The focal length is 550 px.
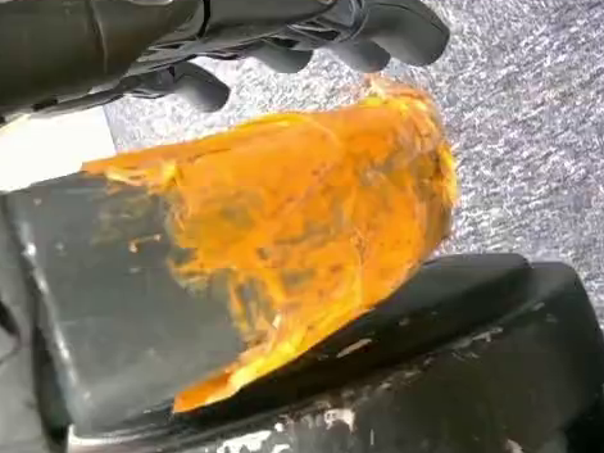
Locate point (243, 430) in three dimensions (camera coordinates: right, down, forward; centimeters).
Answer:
(-0.7, 2.4, 6.5)

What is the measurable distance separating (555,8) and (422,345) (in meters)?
0.517

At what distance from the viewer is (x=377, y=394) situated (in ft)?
0.214

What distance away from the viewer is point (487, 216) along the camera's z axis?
23.18 inches

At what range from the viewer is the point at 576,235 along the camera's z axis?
1.716 ft

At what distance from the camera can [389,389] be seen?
2.58 inches

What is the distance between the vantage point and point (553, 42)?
1.644 feet

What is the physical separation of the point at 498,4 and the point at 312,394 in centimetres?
55.2

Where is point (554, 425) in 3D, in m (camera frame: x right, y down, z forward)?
(0.033, 0.026, 0.072)

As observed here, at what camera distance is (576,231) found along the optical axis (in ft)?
1.714

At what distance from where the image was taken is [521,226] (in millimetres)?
563

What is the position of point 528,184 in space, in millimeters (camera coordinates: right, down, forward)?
(225, -42, 547)

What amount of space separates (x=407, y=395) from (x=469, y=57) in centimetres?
55.7

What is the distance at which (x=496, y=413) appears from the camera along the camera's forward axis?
0.068 metres

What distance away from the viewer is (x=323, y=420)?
6.4 cm
